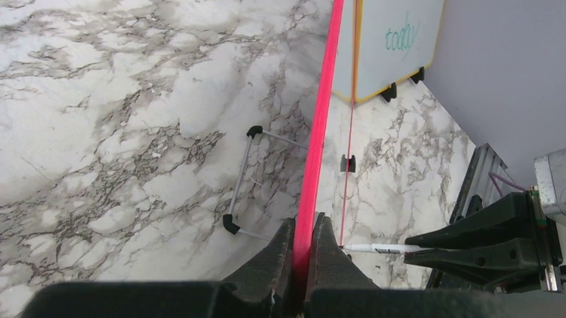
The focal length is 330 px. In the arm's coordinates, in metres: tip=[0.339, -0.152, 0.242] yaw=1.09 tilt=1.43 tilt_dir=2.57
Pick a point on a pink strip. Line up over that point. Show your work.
Pink strip: pixel (318, 127)
Going straight down, the gripper lands at: (191, 303)
Error right in the picture: about -0.011 m (as if seen from straight overhead; perspective puts the point's pixel right of the landing spot)
Error up in the picture: about 0.030 m
Picture right, in the arm's axes = (cos(yaw), sin(yaw)) = (cos(1.09), sin(1.09)) = (0.462, 0.887)
Picture up, in the arm's axes = (-sin(yaw), cos(yaw)) = (-0.887, 0.462)
Move = error right * picture right + error up * picture up = -0.011 * (0.462, 0.887) + 0.030 * (-0.887, 0.462) = (-0.032, 0.004) m
Target = tip + move = (0.339, -0.152) + (-0.032, 0.004) = (0.307, -0.148) m
Distance to move = sqrt((-0.032)^2 + 0.004^2) = 0.032 m
Lined up to begin with (within 0.02 m)? 0.032 >= 0.02, so no
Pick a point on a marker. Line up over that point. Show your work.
Marker: pixel (387, 249)
Going straight down, the gripper lands at: (191, 303)
Error right in the picture: about 0.158 m
Error up in the picture: about 0.049 m
Picture right, in the arm's axes = (cos(yaw), sin(yaw)) = (cos(1.09), sin(1.09)) = (0.462, 0.887)
Picture up, in the arm's axes = (-sin(yaw), cos(yaw)) = (-0.887, 0.462)
Move = error right * picture right + error up * picture up = 0.158 * (0.462, 0.887) + 0.049 * (-0.887, 0.462) = (0.030, 0.163) m
Target = tip + move = (0.339, -0.152) + (0.030, 0.163) = (0.369, 0.011) m
Distance to move = sqrt(0.030^2 + 0.163^2) = 0.166 m
Lined up to begin with (within 0.02 m)? 0.166 >= 0.02, so no
